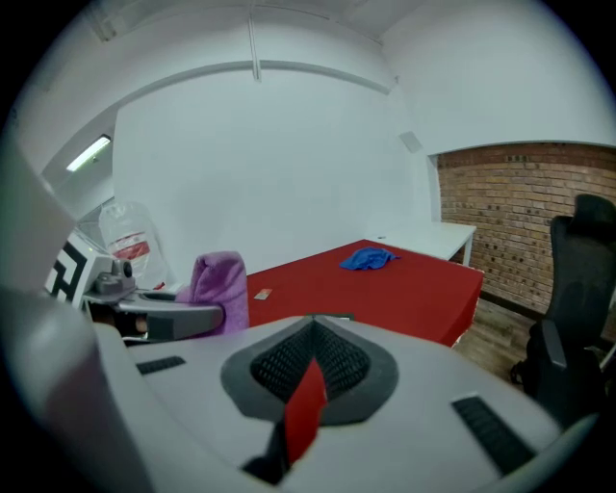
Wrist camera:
Input: Does the purple cloth located at column 218, row 284 appear closer to the camera than pixel column 388, row 119 in this picture? Yes or no?
Output: Yes
Input: closer one? pixel column 360, row 237 / pixel column 258, row 123
Output: pixel column 258, row 123
Input: Looking at this photo, what's the depth of pixel column 188, row 153? In metres, please. Digits only.
Output: 0.601
Input: Between pixel column 342, row 275 and the purple cloth located at column 218, row 284, how far is it? In metres, please. Digits only.
Output: 0.582
Input: Please report the distance between the lens and pixel column 185, row 222. In metres, please. Digits only.
Output: 0.670
Input: Depth estimate for pixel column 342, row 275, please. In metres, please. Digits only.
Output: 0.653
